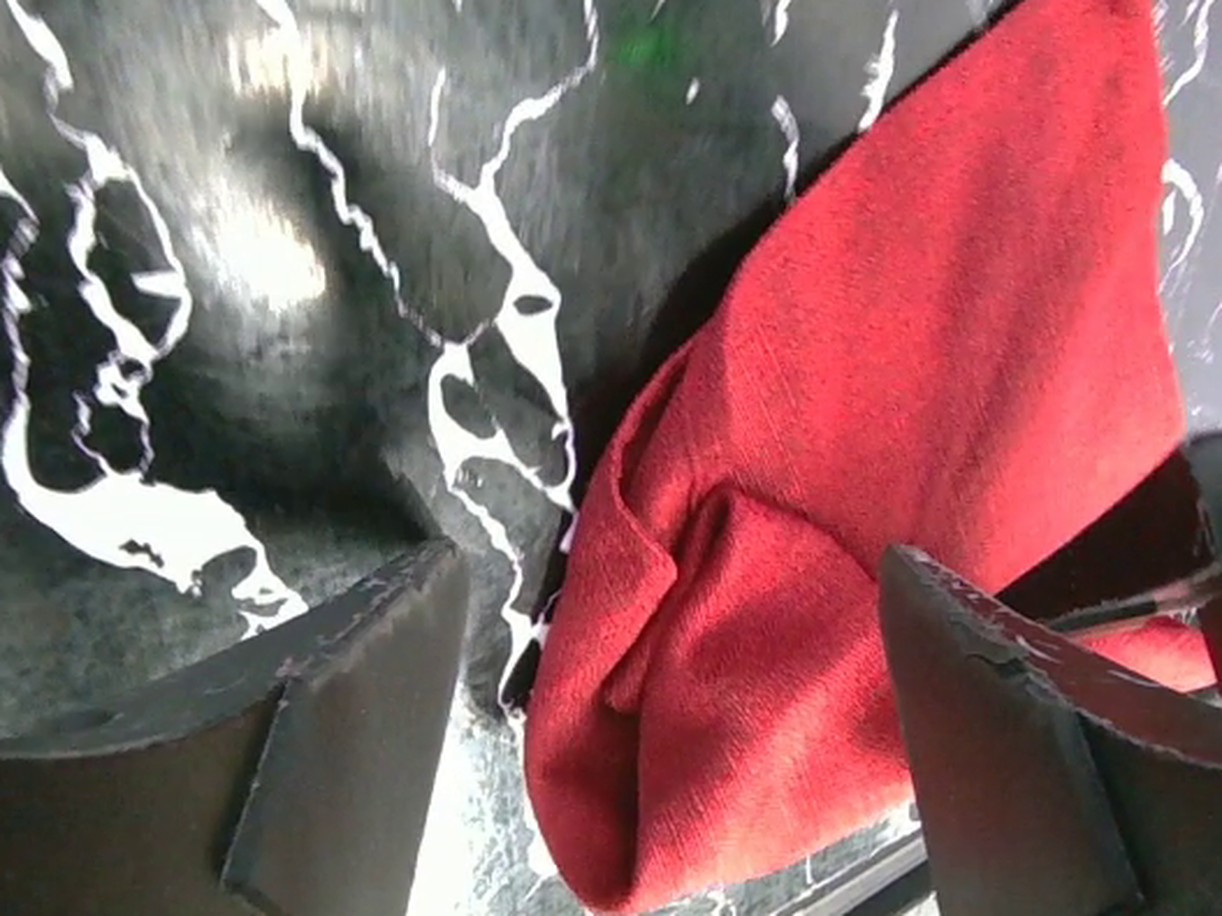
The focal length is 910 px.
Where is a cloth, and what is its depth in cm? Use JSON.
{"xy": [930, 367], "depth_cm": 19.5}
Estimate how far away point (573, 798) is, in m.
0.171
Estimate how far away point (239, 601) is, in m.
0.138
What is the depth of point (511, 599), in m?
0.167
